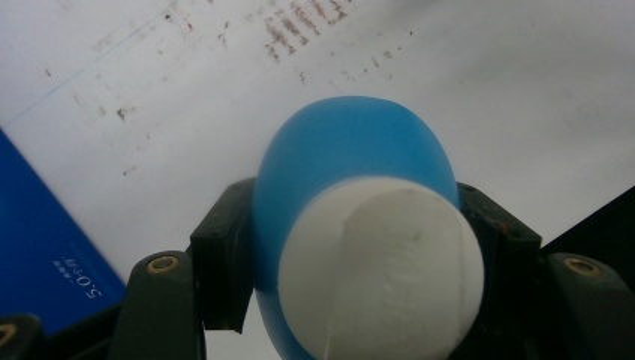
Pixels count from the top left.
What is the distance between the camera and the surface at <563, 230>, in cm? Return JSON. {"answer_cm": 24}
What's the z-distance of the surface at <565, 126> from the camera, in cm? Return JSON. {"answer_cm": 24}
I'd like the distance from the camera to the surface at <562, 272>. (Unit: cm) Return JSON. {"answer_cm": 6}
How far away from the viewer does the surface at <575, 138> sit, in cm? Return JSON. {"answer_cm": 24}
